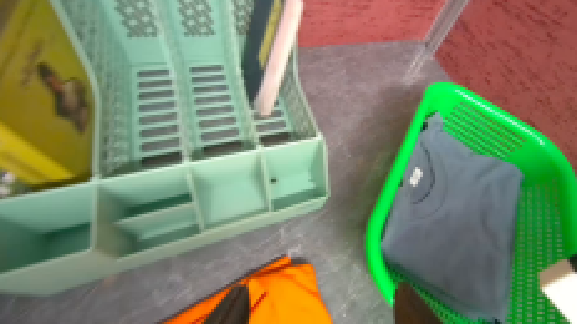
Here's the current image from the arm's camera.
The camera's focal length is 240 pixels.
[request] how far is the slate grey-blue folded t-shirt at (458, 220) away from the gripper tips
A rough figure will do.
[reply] Around 36 centimetres
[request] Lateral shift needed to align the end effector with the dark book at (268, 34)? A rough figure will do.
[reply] Left 7 centimetres
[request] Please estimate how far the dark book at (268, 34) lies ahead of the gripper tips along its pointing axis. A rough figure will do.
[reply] Around 31 centimetres
